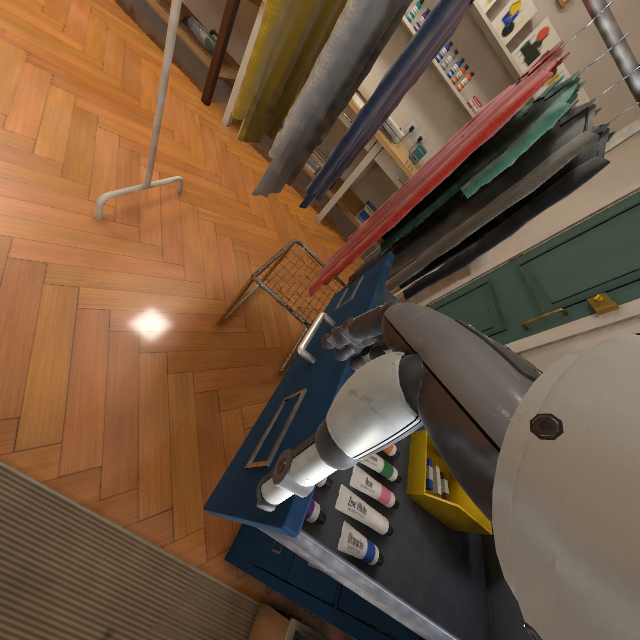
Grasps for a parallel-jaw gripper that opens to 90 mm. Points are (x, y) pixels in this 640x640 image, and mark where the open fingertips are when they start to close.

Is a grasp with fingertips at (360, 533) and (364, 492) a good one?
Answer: No

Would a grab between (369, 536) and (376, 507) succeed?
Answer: Yes

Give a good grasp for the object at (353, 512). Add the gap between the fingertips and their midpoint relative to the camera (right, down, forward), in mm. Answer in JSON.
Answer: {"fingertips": [[365, 532], [371, 503]], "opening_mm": 39, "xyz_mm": [77, 312, 386]}

